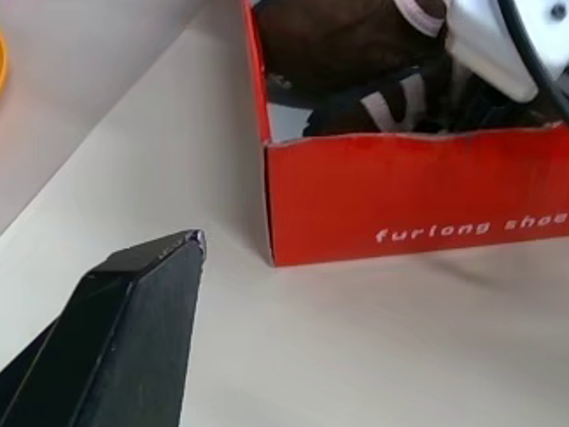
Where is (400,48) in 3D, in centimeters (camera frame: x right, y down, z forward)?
(6.1, -8.7, 36.1)

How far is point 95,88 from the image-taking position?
1.415 ft

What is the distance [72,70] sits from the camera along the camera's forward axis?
0.443m

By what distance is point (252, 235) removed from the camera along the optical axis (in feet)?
1.144

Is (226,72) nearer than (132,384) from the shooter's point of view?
No

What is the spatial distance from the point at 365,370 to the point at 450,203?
0.084m

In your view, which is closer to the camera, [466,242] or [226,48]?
[466,242]

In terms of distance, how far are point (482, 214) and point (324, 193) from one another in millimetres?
78

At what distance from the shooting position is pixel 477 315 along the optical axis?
0.312 metres

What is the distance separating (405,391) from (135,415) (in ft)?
0.764

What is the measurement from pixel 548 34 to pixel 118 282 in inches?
8.12

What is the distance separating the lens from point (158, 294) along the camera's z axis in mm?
83

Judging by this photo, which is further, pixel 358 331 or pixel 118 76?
pixel 118 76

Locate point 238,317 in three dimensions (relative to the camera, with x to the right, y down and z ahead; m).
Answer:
(-0.020, 0.047, 0.318)

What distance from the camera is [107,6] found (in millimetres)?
490

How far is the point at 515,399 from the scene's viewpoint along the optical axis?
284 mm

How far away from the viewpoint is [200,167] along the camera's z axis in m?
0.383

